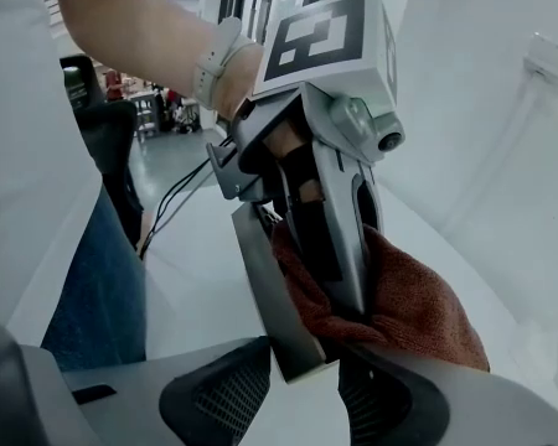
**Question:** What's the camera's distance to the point at (298, 364) (inches)?
**Answer:** 3.3 in.

**Question:** What's the camera's distance to the point at (354, 260) (inches)?
**Answer:** 3.9 in.

**Question:** What's the camera's distance to the point at (221, 239) (inches)?
**Answer:** 11.5 in.

**Question:** What's the camera's distance to the point at (341, 81) (inches)?
**Answer:** 3.3 in.

**Question:** What's the camera's distance to the point at (296, 87) (inches)?
**Answer:** 3.6 in.

**Question:** What's the camera's distance to the point at (275, 82) (inches)?
**Answer:** 3.9 in.

